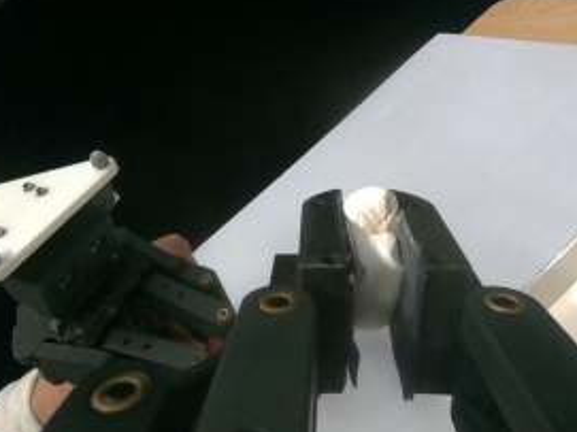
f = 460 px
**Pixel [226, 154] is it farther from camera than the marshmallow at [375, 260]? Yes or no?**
Yes

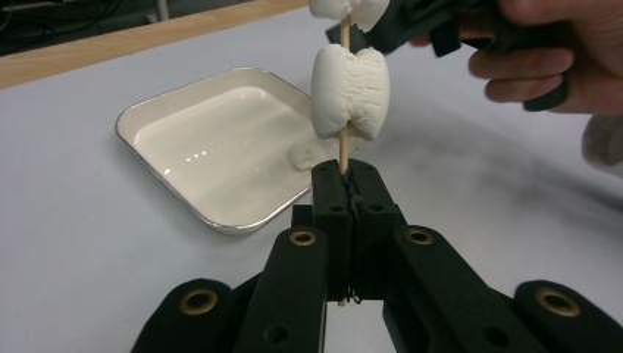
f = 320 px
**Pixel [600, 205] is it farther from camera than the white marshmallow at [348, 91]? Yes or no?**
Yes

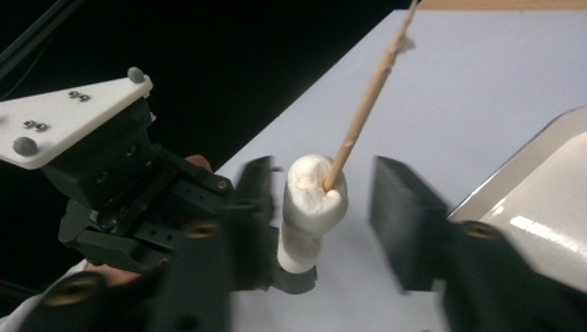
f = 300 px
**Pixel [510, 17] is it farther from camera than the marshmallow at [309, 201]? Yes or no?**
Yes

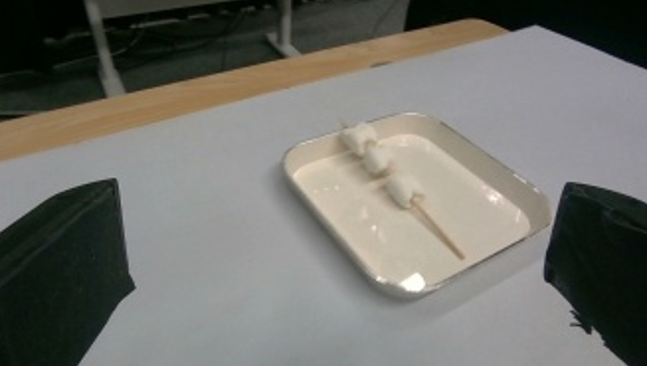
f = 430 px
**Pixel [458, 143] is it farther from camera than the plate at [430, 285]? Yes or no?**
Yes

